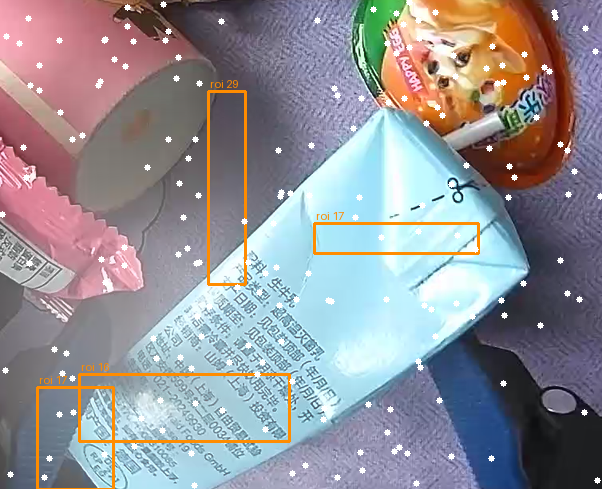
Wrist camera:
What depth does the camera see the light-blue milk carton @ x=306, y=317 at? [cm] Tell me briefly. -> I'd say 9.2 centimeters.
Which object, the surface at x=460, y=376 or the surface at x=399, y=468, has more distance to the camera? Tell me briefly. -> The surface at x=399, y=468 is the farther one.
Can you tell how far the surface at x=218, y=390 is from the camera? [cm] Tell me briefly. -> It's 10.1 centimeters away.
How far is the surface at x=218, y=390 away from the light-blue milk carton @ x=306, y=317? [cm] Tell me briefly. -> Roughly 2.7 centimeters in a straight line.
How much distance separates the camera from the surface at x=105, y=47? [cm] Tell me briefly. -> 10.5 centimeters, roughly.
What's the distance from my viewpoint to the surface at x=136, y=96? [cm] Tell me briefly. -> Estimated at 10.9 centimeters.
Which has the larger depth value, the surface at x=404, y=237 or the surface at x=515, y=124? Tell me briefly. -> The surface at x=515, y=124 sits farther back.
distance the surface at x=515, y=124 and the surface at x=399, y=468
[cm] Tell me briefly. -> Best guess: 10.5 centimeters.
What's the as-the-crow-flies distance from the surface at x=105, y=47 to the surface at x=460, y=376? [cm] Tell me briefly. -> Best guess: 10.9 centimeters.
